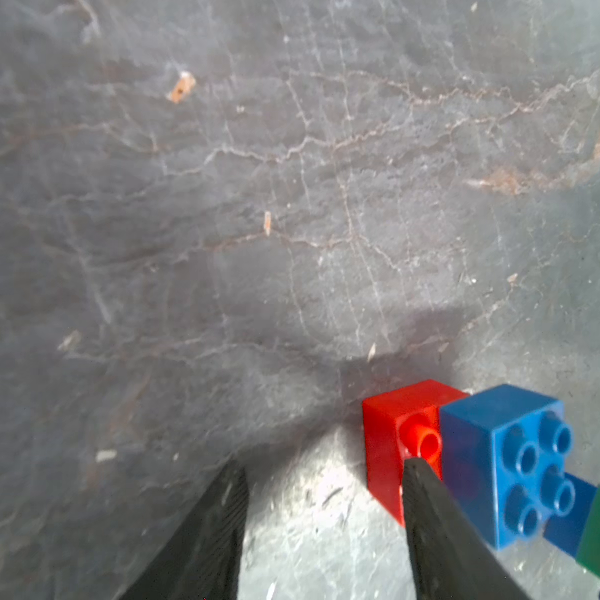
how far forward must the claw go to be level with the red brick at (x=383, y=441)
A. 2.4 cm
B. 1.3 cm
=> B
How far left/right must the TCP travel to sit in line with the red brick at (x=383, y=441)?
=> right: 2.0 cm
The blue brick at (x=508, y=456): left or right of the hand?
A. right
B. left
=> A
